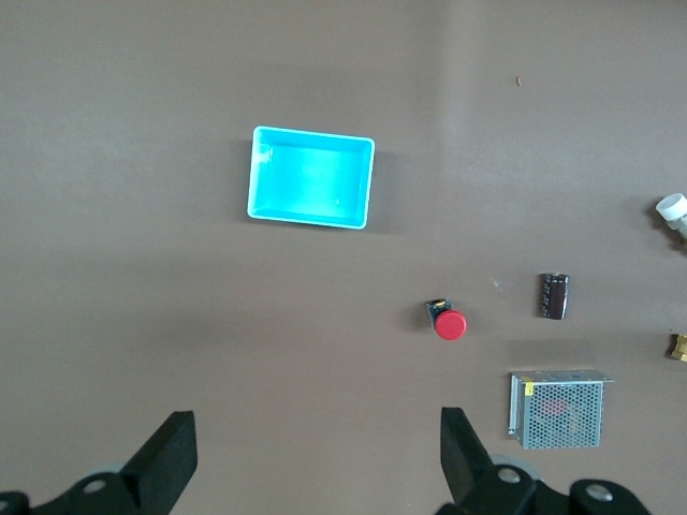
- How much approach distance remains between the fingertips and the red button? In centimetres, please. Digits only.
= 35.0
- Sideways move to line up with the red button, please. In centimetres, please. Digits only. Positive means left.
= -13.7
